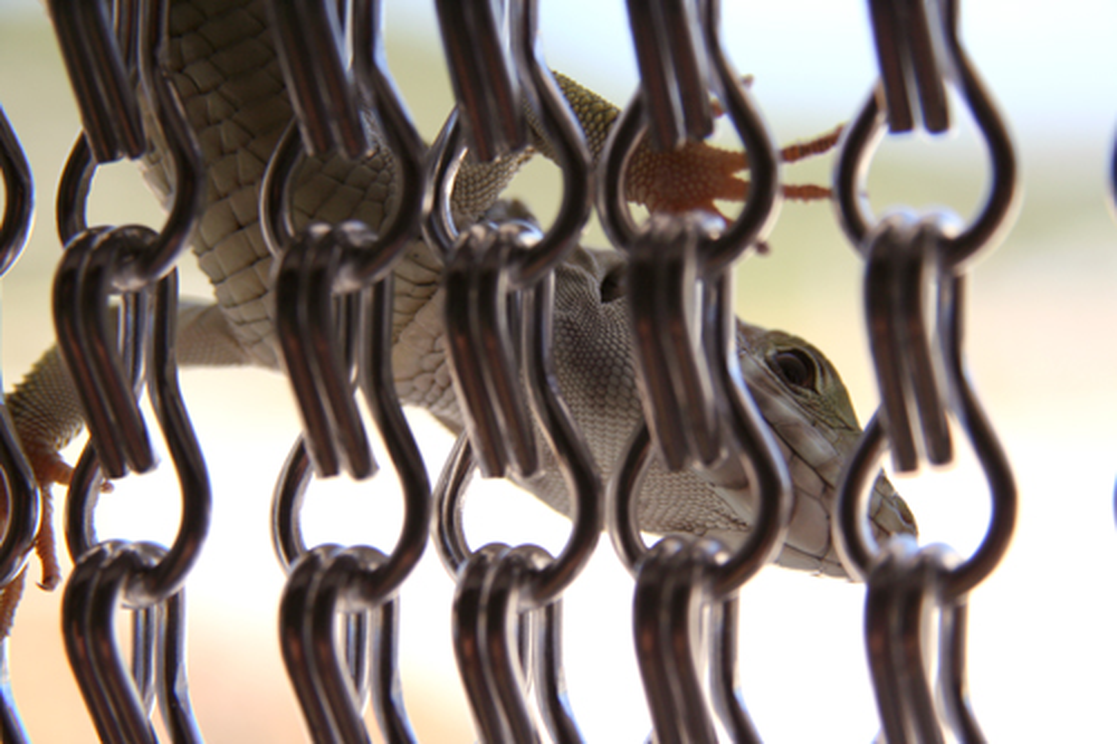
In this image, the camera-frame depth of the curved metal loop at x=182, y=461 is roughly 3 inches.
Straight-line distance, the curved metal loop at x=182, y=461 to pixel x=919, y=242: 2 inches.
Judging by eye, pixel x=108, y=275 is 3 inches from the camera.
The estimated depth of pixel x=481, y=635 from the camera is 3 inches.
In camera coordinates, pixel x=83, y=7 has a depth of 3 inches.
